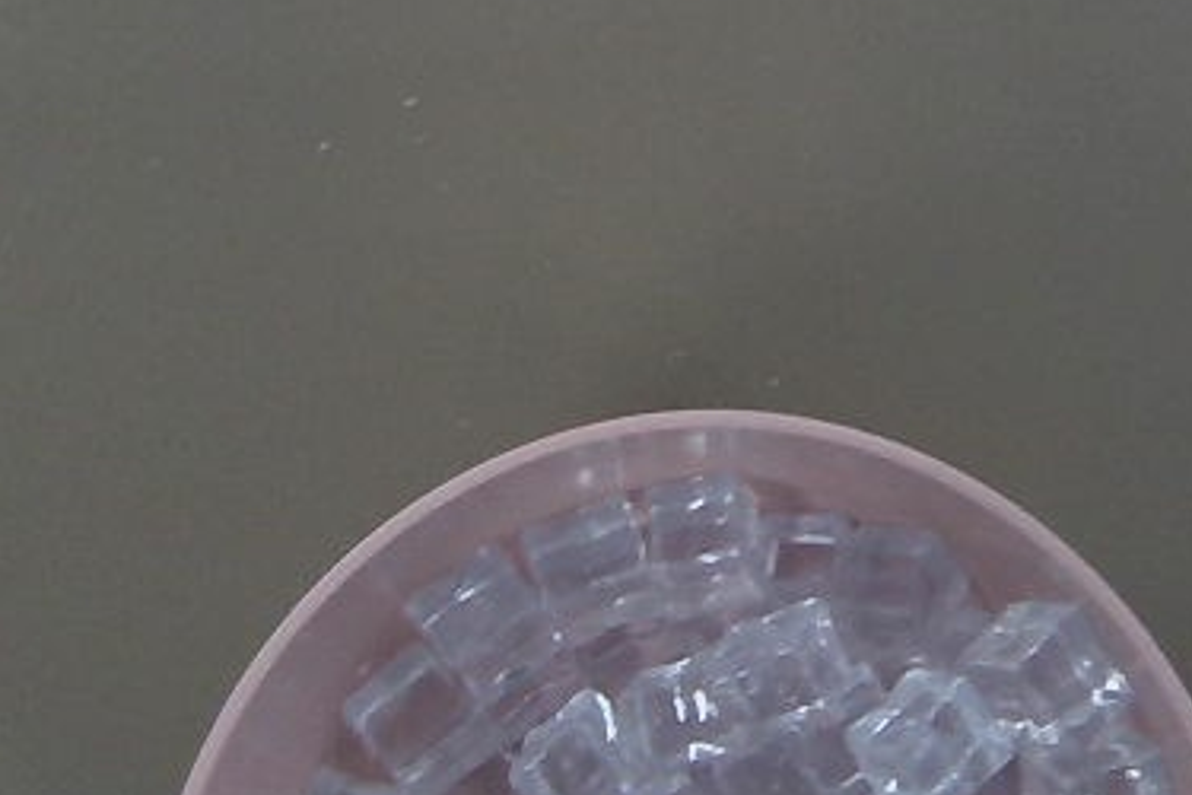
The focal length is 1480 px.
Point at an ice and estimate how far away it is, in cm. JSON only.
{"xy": [926, 745], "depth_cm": 30.0}
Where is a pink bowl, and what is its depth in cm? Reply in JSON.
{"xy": [278, 726], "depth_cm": 27.2}
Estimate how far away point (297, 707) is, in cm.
27.6
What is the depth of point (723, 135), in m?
0.385
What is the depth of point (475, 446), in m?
0.366
